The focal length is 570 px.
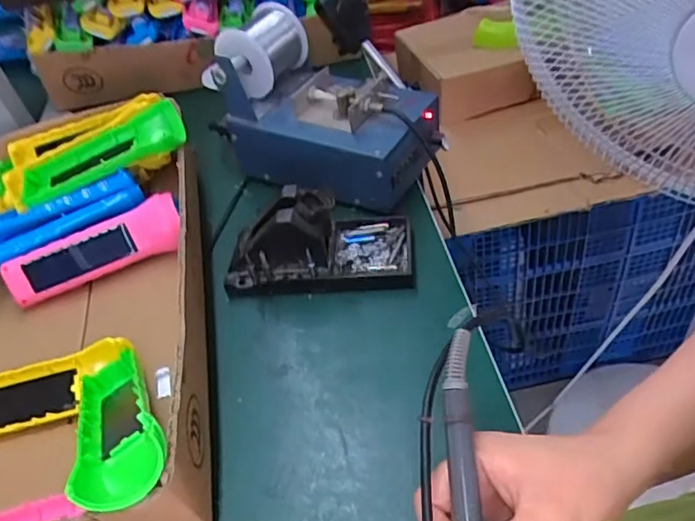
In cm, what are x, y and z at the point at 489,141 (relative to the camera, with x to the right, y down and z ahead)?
(22.9, -19.2, 91.9)

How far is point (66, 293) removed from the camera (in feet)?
1.687

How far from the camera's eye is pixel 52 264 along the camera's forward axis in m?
0.498

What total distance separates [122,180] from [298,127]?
0.169 metres

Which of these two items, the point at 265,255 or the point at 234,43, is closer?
the point at 265,255

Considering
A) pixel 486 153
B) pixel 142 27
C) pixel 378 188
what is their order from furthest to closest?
pixel 486 153 > pixel 142 27 > pixel 378 188

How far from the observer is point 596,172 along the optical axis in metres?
0.808

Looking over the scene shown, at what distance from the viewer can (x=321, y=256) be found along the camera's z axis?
0.475 meters

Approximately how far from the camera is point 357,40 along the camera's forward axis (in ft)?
1.905

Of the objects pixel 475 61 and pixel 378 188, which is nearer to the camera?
pixel 378 188

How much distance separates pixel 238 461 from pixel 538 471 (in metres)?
0.208

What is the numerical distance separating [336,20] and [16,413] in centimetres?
43.4

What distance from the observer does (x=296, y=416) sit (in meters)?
0.403

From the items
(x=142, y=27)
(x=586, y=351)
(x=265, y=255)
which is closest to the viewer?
(x=265, y=255)

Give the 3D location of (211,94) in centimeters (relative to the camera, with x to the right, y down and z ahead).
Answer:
(-14.7, -17.9, 63.1)

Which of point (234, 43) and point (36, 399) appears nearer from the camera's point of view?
point (36, 399)

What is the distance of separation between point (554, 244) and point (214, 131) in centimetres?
57.4

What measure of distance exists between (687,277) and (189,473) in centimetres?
99.7

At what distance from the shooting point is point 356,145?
1.663 feet

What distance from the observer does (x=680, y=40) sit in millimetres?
383

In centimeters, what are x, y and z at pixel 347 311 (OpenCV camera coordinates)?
(0.0, 4.2, 46.8)

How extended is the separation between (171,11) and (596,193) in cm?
60.7

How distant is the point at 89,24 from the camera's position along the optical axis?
72.5cm
